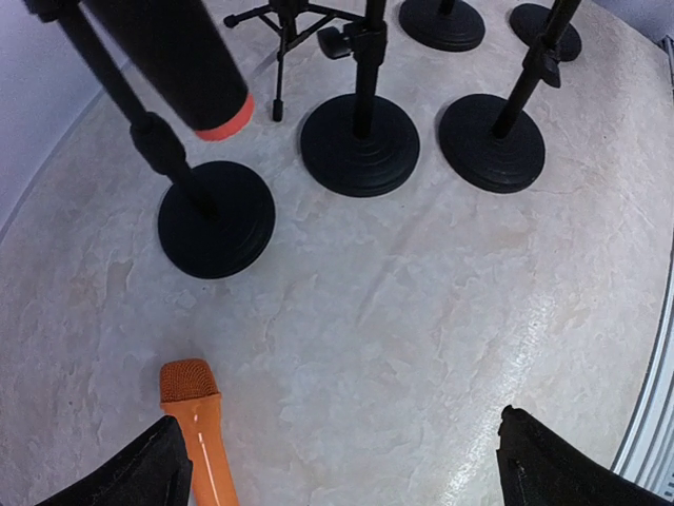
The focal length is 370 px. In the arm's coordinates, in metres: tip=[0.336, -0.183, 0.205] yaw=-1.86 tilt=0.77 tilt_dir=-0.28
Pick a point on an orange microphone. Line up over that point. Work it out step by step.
Orange microphone: at (191, 395)
Going straight down, the gripper lands at: (344, 394)
Offset right in the image ≈ -0.109 m
Offset up in the image ≈ -0.001 m
Image right, in the arm's axes = (cos(yaw), sin(yaw)) = (cos(-1.86), sin(-1.86)) = (-0.285, -0.958)
Image up, in the arm's axes = (-sin(yaw), cos(yaw)) = (0.958, -0.285)
Move = offset right × image right + offset up × image up = -0.109 × (-0.285, -0.958) + (-0.001) × (0.958, -0.285) = (0.030, 0.105) m
New position = tip + move = (0.336, -0.183) + (0.030, 0.105) = (0.366, -0.078) m
Distance to move = √(0.030² + 0.105²) = 0.109 m
Lined up to begin with (within 0.02 m)? 0.109 ≥ 0.02, so no
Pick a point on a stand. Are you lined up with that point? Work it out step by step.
Stand: at (492, 144)
Going straight down, the gripper lands at: (344, 394)
Offset right in the image ≈ 0.148 m
Offset up in the image ≈ 0.218 m
Image right, in the arm's axes = (cos(yaw), sin(yaw)) = (cos(-1.86), sin(-1.86)) = (-0.285, -0.958)
Image up, in the arm's axes = (-sin(yaw), cos(yaw)) = (0.958, -0.285)
Move = offset right × image right + offset up × image up = 0.148 × (-0.285, -0.958) + 0.218 × (0.958, -0.285) = (0.167, -0.204) m
New position = tip + move = (0.336, -0.183) + (0.167, -0.204) = (0.503, -0.387) m
Distance to move = √(0.167² + (-0.204)²) = 0.264 m
Lined up (within 0.02 m)? 0.264 ≥ 0.02, so no
